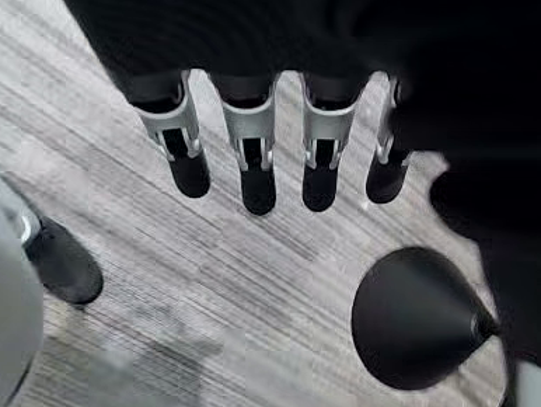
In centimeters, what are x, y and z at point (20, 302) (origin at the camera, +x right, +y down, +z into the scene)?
(-10.7, 4.3, 18.6)

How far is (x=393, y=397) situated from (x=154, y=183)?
0.455 m

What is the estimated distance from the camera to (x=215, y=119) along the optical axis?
0.582 meters

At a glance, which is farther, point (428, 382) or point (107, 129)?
point (428, 382)

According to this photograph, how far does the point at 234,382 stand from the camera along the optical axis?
55.2 cm

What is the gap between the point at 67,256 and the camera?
1.626 feet

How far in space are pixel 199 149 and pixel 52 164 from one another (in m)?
0.416

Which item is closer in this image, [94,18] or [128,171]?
[94,18]

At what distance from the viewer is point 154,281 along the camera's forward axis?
0.535 m

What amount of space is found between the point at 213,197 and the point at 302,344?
0.233 metres

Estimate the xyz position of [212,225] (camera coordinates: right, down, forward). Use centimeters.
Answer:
(-7.5, 2.9, 56.7)

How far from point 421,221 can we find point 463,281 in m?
0.109

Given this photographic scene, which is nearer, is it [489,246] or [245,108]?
[489,246]

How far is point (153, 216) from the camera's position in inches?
21.37

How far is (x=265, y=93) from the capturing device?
0.135 metres

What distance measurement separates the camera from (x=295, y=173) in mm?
610

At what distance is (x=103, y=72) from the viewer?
539 millimetres

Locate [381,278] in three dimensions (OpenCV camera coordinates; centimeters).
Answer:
(16.2, 10.9, 62.6)

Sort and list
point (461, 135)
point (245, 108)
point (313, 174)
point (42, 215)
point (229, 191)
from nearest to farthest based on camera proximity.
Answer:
point (461, 135)
point (245, 108)
point (313, 174)
point (42, 215)
point (229, 191)

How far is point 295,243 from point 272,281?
0.200ft

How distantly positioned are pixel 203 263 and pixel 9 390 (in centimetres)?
37.3

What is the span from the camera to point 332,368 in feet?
1.950

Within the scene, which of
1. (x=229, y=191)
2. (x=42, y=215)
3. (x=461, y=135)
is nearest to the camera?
(x=461, y=135)
